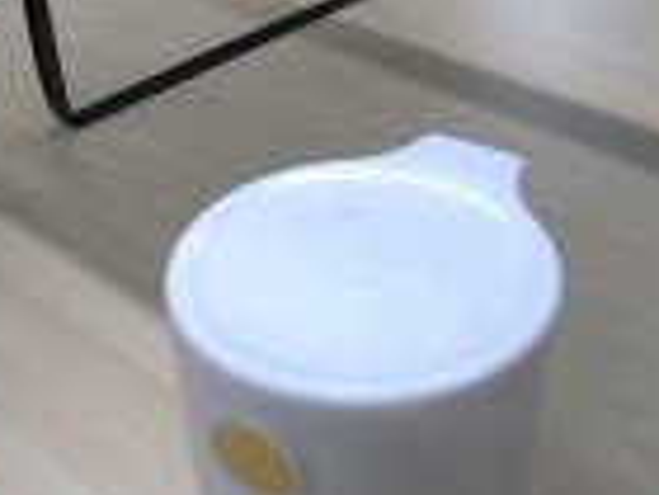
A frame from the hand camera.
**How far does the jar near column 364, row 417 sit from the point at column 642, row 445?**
7.6 in

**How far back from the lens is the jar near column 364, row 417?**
6.1 in

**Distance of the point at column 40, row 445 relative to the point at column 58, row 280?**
3.4 in

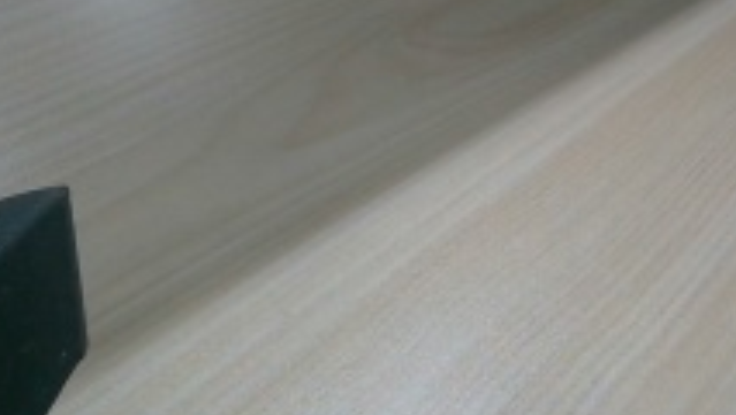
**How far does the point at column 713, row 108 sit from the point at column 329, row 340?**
7.5 in

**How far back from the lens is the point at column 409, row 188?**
9.5 in

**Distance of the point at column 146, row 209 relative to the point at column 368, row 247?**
2.6 in

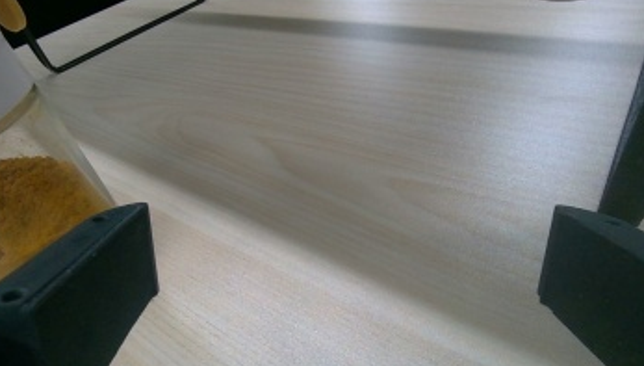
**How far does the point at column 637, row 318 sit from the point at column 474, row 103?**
7.8 in

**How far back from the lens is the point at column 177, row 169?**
9.7 in

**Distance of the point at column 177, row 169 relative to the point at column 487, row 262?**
7.2 in

